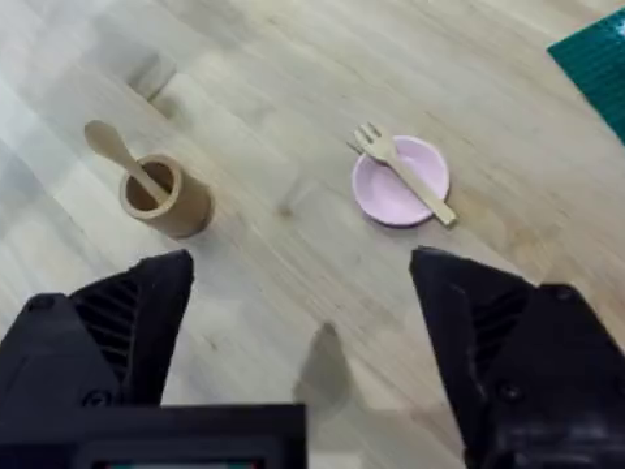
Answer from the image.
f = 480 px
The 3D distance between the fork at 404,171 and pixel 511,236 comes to 0.10m.
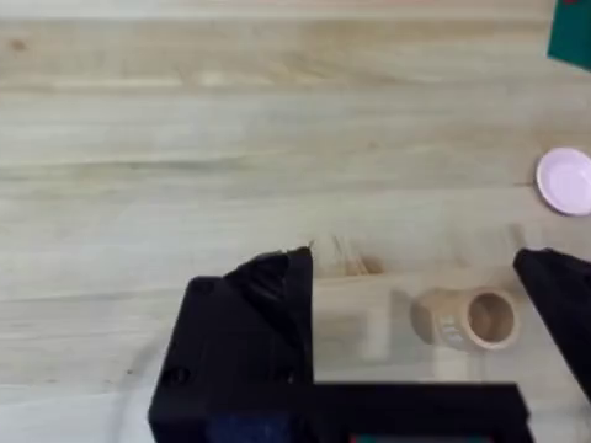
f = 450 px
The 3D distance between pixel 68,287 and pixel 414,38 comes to 0.47m.
